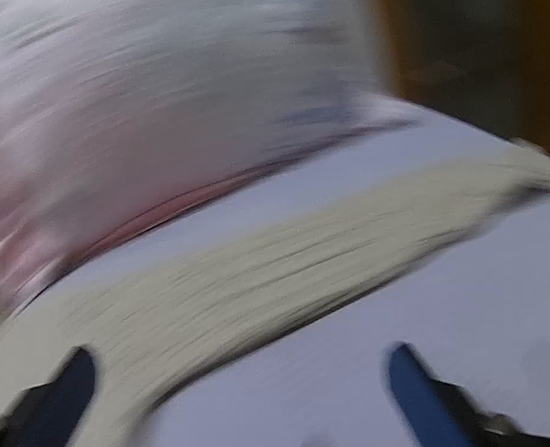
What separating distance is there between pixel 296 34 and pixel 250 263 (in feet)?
0.794

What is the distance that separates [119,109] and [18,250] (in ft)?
0.678

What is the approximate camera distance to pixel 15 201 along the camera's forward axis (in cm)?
33.2

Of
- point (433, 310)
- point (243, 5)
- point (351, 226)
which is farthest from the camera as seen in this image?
point (243, 5)

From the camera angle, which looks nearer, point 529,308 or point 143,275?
point 529,308

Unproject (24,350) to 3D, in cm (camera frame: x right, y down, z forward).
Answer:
(-23.4, 11.5, 27.5)

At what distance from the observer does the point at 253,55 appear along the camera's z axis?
1.127ft

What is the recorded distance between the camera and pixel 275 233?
0.999ft

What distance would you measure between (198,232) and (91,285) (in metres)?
0.119

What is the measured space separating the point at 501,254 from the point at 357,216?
0.117 meters

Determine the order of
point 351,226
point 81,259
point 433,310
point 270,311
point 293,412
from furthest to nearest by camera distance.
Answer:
1. point 81,259
2. point 351,226
3. point 270,311
4. point 433,310
5. point 293,412

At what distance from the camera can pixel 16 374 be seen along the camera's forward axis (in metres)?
0.252

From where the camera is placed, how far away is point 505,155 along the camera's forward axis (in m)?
0.301

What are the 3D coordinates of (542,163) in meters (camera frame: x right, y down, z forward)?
(0.251, -0.062, 0.277)

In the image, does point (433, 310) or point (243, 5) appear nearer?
point (433, 310)

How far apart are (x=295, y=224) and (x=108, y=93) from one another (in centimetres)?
21.5

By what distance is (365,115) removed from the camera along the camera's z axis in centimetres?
42.1

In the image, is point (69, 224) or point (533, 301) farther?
point (69, 224)

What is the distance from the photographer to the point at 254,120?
376 mm

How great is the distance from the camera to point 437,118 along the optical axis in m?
0.393

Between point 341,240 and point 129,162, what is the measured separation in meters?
0.220

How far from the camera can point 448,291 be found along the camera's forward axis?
212mm

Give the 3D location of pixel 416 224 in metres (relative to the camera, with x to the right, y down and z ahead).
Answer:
(0.107, -0.001, 0.264)
